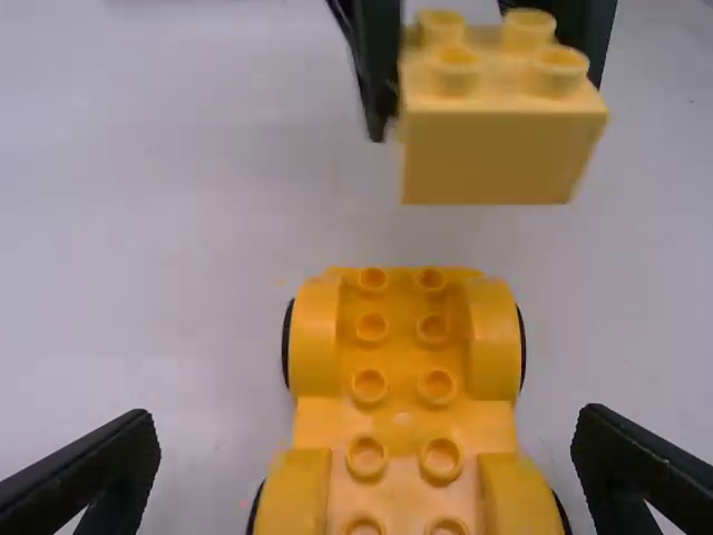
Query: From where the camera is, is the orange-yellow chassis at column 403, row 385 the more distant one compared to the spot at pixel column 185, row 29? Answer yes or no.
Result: no
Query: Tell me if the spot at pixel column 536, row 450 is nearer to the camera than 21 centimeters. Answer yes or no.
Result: yes
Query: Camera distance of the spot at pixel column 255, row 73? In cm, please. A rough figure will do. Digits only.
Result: 26
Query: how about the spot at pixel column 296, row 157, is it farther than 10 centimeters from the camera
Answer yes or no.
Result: yes
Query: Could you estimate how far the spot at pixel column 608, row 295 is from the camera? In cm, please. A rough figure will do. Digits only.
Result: 15
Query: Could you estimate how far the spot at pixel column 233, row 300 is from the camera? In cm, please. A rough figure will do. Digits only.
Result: 15
